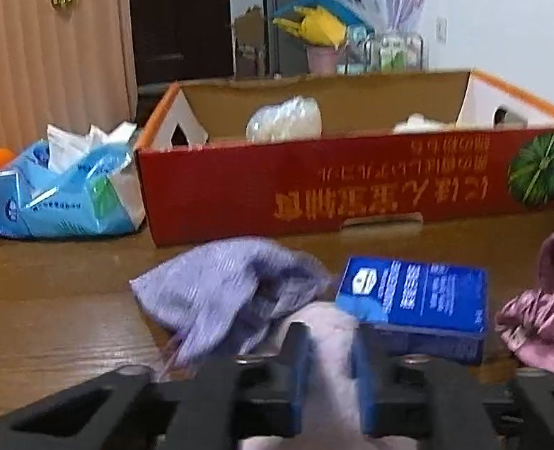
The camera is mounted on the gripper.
How far apart, point to point, are the point at (429, 322) and the blue packet at (417, 299) (centimetres)? It may not be in the frame, in which case answer N/A. Answer: ~1.7 cm
depth check: the pale lilac knit cloth at (336, 384) vs the point at (227, 200), which is farther
It may not be in the frame, in which case answer N/A. Answer: The point at (227, 200)
Locate a blue tissue pack with one point. It may not be in the frame, in which case answer N/A. Answer: (67, 193)
